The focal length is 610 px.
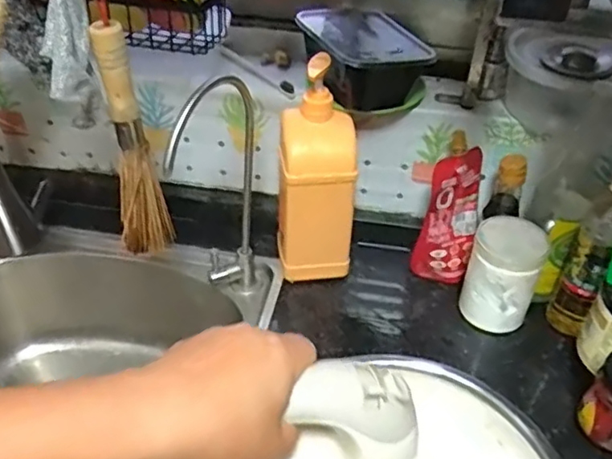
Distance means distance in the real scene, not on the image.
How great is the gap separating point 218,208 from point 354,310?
246 mm

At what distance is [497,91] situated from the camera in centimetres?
76.1

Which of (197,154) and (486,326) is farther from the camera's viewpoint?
(197,154)

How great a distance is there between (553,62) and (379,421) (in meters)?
0.504

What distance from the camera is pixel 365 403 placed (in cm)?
34.5

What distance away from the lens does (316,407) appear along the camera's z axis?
335mm

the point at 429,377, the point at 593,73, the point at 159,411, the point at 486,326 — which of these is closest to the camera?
the point at 159,411

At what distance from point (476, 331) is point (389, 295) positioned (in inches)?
4.73

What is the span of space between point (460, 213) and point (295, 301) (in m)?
0.239

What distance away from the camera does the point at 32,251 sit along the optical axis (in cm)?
83.8

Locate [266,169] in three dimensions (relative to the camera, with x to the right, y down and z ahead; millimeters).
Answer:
(-55, -83, 840)

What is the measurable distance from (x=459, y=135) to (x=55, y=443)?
576 mm

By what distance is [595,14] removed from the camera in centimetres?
65.4

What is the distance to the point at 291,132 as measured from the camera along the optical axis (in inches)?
27.87

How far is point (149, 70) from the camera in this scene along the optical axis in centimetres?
77.4

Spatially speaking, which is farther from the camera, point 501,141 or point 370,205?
point 370,205

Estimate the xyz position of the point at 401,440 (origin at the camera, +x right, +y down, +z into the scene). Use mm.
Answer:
(56, 125, 359)

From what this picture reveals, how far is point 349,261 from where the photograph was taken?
0.795 metres

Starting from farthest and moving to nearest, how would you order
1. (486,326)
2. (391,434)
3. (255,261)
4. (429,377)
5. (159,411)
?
(255,261)
(486,326)
(429,377)
(391,434)
(159,411)

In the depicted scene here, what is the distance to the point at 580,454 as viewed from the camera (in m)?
0.629

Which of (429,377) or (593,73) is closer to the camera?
(429,377)

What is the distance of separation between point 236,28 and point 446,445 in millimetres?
611

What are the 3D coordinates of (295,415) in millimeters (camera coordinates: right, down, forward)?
(-6, 102, 333)
